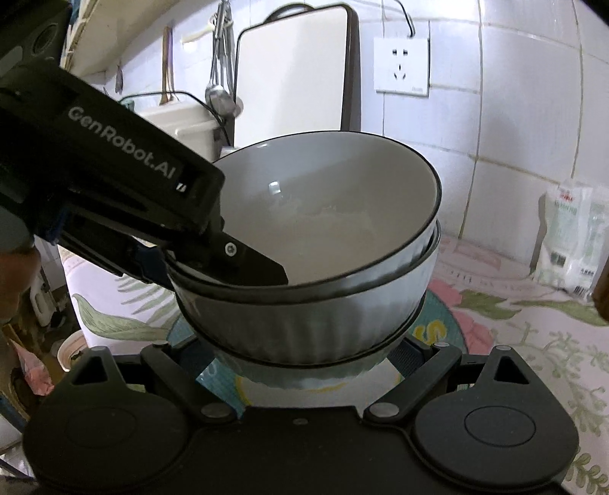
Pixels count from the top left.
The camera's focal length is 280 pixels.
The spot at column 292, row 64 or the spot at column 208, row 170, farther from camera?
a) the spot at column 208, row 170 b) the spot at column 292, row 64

b) the spot at column 292, row 64

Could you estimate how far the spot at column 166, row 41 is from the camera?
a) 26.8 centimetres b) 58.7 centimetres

b) 58.7 centimetres

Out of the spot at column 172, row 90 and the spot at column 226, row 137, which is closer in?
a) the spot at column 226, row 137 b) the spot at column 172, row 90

a) the spot at column 226, row 137

